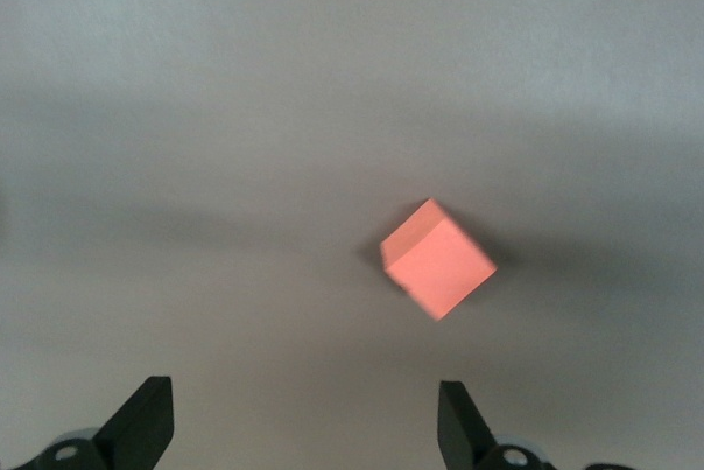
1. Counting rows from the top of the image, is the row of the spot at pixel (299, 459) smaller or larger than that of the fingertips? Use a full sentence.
The row number is larger for the spot at pixel (299, 459).
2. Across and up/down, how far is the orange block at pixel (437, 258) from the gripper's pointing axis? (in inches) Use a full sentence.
The alignment correction needed for the orange block at pixel (437, 258) in the gripper's own frame is 3.4in to the right and 1.2in up.
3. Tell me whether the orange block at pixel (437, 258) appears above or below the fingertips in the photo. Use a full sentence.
In the photo, the orange block at pixel (437, 258) is above the fingertips.
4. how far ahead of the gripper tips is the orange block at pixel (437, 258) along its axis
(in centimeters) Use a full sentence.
To be level with the orange block at pixel (437, 258), the gripper must still advance 17.4cm.
